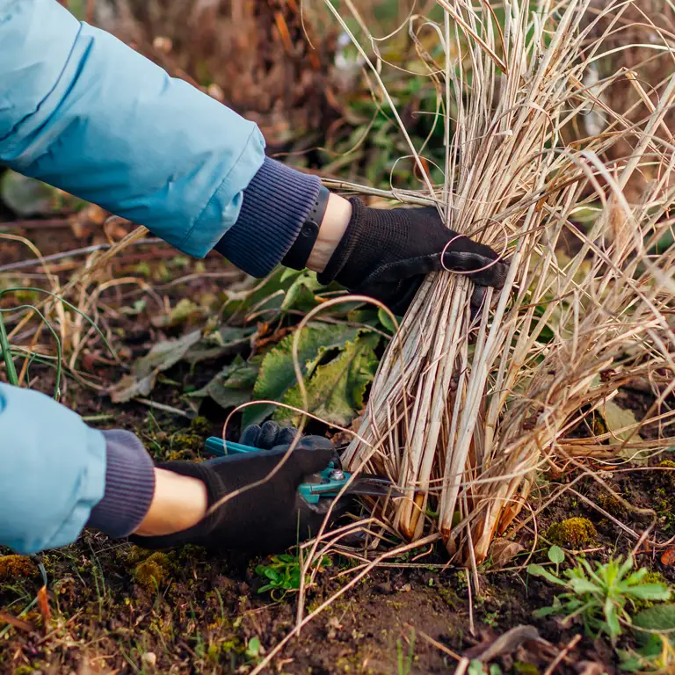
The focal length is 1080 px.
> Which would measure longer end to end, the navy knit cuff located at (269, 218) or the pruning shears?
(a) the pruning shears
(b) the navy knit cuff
(a) the pruning shears
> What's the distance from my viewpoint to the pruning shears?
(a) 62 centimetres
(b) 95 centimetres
(b) 95 centimetres
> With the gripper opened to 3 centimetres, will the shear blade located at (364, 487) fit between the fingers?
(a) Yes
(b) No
(a) Yes
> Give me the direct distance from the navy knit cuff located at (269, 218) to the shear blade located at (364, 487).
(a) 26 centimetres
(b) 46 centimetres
(a) 26 centimetres
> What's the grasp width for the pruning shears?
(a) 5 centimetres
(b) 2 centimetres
(a) 5 centimetres
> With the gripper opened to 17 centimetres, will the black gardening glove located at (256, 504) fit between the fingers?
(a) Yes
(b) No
(a) Yes
